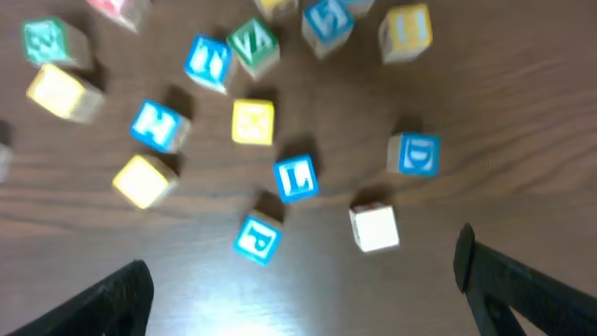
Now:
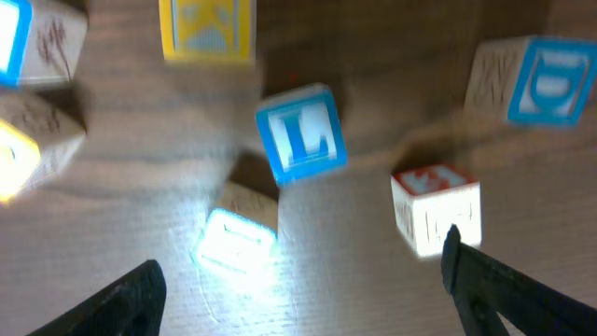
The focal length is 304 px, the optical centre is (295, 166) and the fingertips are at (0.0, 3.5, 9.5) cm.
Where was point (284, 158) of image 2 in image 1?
[286, 189]
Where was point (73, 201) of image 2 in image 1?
[163, 218]
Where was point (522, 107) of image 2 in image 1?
[405, 165]
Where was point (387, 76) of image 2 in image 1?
[344, 152]
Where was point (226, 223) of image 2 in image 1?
[253, 226]
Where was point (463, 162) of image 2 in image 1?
[390, 201]
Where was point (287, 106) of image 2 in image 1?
[289, 163]
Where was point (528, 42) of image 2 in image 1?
[403, 134]
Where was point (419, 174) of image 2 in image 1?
[363, 205]
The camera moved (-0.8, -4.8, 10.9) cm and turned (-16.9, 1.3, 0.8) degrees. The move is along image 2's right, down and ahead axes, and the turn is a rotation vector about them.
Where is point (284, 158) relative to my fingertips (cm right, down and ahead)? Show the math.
Same point in image 1: (286, 189)
Lens distortion: small
Corrected for the turn = (286, 189) rotated by (16.9, -1.3, -0.8) degrees = (278, 98)
Parallax in y = 98 - 158 = -60 px
Pixels from centre = 98 - 166 = -68 px
Depth = (focal length * move down - pixels from centre * move ahead) / parallax = (304 * (-4.8) - (-68) * 10.9) / (-60) = (-1459.2 - (-741.2)) / (-60) = -718 / (-60) = 12.0 cm
Right of the camera = (x - centre x) * depth / focal length = (284 - 295) * 12.0 / 304 = -0.4 cm
Down from the camera = (y - centre y) * depth / focal length = (158 - 166) * 12.0 / 304 = -0.3 cm
Offset = (right, down, depth) - fingertips = (-0.4, -0.3, 12.0) - (0.0, 3.5, 9.5) = (-0.4, -3.8, 2.5) cm
Between the fingers? no
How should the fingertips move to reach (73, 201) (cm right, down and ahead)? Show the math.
Same point in image 1: (163, 218)
Lens distortion: small
Corrected for the turn = (163, 218) rotated by (16.9, -1.3, -0.8) degrees = (156, 130)
Parallax in x = 156 - 73 = 83 px
Pixels from centre = 156 - 295 = -139 px
Depth = (focal length * move right - pixels from centre * move ahead) / parallax = (304 * (-0.8) - (-139) * 10.9) / 83 = (-243.2 - (-1515.1)) / 83 = 1271.9 / 83 = 15.3 cm
Right of the camera ≈ -11.3 cm
Down from the camera ≈ 1.8 cm
Offset = (right, down, depth) - fingertips = (-11.3, 1.8, 15.3) - (0.0, 3.5, 9.5) = (-11.3, -1.7, 5.8) cm
Between the fingers? no
